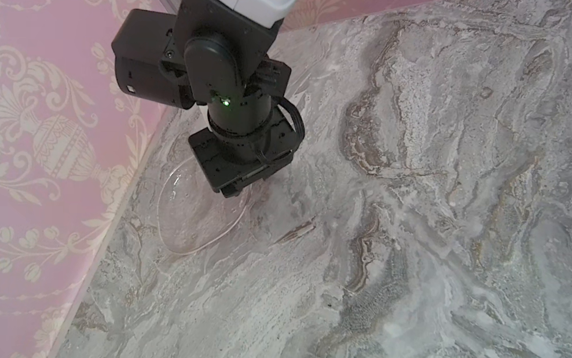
distance camera the surface at <239, 70>
=> 10.0 in.
Check: the surface at <393, 280> nearer than 6 in to camera?
=> No.
Report the depth value at the surface at <270, 340>.
=> 15.3 in.
